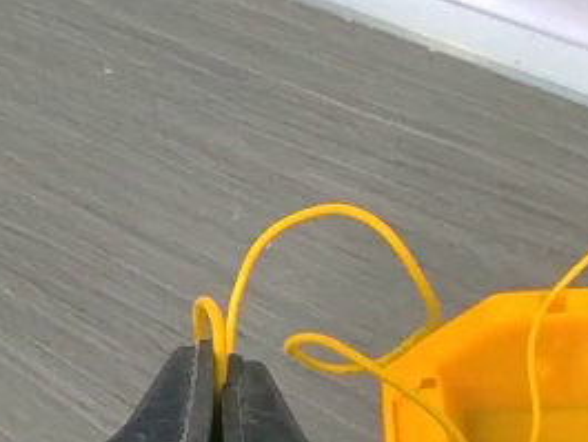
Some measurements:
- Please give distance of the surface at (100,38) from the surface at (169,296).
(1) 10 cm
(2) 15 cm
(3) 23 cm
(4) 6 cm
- 2
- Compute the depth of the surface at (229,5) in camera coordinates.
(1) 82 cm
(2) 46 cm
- 2
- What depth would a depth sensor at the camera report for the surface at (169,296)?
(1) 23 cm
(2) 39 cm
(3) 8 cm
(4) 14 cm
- 2
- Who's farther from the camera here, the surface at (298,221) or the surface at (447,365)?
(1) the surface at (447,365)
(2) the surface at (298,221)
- 2
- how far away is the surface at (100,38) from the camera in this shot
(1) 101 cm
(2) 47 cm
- 2
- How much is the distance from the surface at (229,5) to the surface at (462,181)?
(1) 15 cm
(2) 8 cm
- 1
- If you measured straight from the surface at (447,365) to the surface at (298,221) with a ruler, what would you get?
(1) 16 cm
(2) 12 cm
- 2
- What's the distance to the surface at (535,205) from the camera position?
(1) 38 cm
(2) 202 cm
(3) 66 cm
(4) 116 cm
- 1
